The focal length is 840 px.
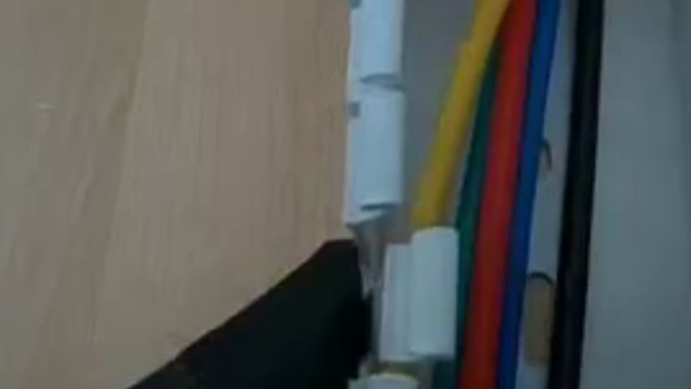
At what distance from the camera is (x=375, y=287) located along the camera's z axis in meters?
0.096

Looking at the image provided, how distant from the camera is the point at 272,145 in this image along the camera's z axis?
5.34 inches

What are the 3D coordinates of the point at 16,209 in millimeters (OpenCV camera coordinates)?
(-51, 2, 141)

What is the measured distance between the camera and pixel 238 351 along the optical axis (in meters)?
0.074

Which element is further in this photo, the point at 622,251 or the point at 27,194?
the point at 27,194

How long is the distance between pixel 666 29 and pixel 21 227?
106mm

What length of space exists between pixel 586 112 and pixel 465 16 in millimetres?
26

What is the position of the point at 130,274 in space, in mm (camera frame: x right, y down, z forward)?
(-32, 12, 134)

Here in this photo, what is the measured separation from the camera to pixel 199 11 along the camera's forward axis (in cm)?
14.6

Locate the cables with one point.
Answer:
(501,186)

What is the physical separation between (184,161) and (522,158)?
5.4 centimetres

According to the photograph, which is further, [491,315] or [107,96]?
[107,96]

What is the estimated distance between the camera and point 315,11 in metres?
0.142

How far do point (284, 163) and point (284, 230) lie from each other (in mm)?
11

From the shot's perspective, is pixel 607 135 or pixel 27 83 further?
pixel 27 83

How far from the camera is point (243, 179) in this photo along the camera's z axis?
135 millimetres

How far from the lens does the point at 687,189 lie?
0.117 m

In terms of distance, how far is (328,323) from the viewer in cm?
8.3
